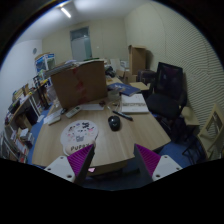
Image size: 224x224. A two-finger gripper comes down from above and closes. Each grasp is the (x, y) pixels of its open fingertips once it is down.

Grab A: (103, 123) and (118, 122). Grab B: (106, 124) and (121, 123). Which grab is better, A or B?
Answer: B

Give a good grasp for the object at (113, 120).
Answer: [[106, 123], [122, 123]]

